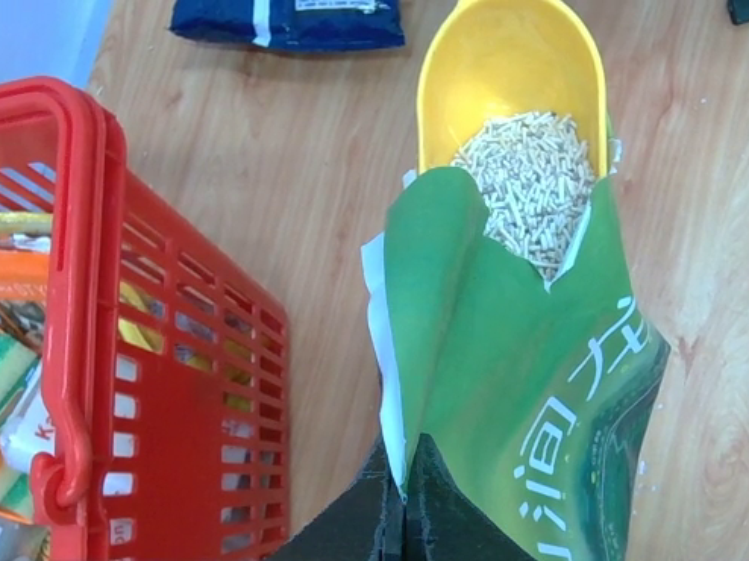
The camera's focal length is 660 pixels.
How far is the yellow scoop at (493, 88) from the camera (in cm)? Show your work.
Real size ≈ 5.9 cm
Edge pixels: (419, 88), (605, 88)
Size in pixels = 605 - 419 = 186 px
Depth = focal length * real size / size in pixels = 660 * 5.9 / 186 = 20.9 cm
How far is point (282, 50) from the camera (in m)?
0.496
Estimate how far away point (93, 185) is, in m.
0.231
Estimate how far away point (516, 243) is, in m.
0.188
